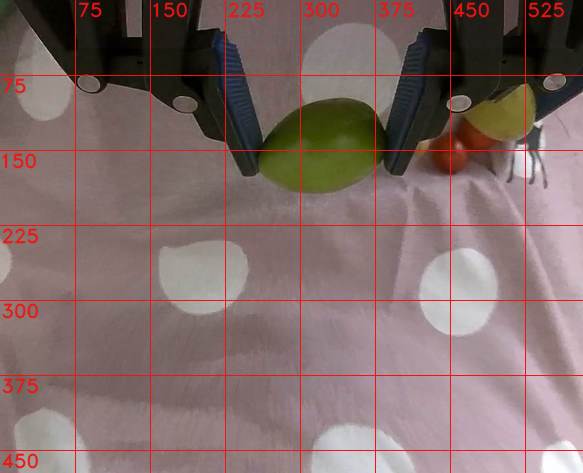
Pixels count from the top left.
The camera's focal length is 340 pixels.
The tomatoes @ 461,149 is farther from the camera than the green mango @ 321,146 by 11.8 cm.
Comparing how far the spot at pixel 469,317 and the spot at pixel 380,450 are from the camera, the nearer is the spot at pixel 380,450.
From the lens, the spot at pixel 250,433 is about 17.1 cm away.
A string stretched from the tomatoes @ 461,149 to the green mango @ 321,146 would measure 16.9 cm.
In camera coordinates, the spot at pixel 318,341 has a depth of 22.6 cm.
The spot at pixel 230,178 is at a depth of 21.0 cm.
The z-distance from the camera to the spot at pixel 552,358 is 20.6 cm.
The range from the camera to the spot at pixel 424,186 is 22.2 cm.
